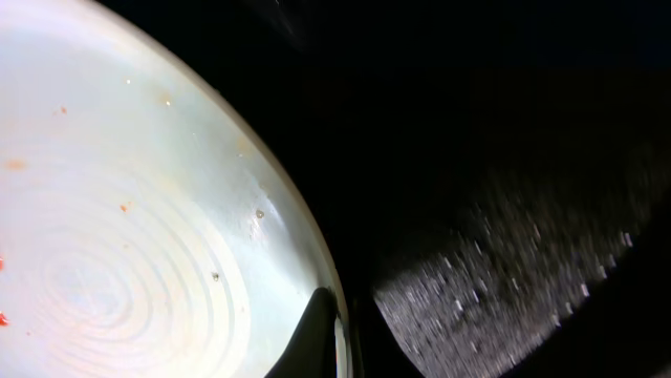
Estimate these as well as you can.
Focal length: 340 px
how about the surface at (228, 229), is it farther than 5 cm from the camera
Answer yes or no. Yes.
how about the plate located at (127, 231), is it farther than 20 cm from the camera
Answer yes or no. No.
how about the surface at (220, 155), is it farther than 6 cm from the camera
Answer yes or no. Yes.
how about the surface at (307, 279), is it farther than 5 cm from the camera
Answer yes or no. Yes.
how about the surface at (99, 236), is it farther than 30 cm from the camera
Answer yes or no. No.
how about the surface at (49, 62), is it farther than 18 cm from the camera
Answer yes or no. No.
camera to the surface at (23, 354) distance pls 13.7 cm.
